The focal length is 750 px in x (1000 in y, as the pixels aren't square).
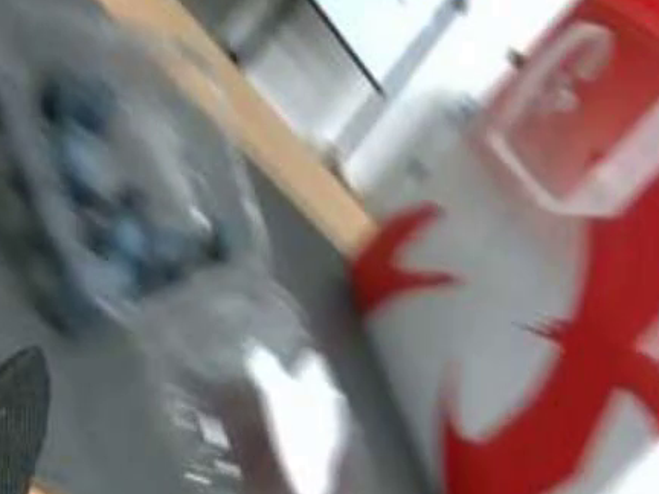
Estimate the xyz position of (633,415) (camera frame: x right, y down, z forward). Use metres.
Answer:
(0.179, 0.075, 0.444)

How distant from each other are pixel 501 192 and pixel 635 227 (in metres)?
0.111

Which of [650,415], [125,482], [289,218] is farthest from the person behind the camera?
[289,218]

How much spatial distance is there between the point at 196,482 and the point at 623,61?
1.297 feet

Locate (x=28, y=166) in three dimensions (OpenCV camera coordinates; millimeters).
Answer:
(-111, -22, 269)

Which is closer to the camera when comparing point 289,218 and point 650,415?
point 650,415

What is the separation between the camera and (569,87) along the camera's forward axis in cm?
55.9

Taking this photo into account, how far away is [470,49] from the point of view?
306.6 cm

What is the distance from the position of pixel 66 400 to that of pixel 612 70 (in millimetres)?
429

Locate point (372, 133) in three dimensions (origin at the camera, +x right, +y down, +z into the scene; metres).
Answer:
(0.180, -0.348, 3.151)

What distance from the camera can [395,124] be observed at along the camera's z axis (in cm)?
316.8

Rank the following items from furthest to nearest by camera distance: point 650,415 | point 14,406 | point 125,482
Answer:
point 650,415, point 125,482, point 14,406

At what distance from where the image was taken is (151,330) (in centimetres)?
29.2

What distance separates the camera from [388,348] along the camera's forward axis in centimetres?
59.8

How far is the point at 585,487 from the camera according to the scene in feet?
1.462

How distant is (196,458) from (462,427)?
0.902ft

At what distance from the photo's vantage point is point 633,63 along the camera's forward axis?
20.65 inches

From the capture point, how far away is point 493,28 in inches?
119.91

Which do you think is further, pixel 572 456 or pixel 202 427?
pixel 572 456

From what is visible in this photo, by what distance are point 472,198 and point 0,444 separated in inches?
20.30

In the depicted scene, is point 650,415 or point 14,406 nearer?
point 14,406

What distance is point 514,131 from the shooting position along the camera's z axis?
582 millimetres

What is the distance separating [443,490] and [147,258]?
285 millimetres
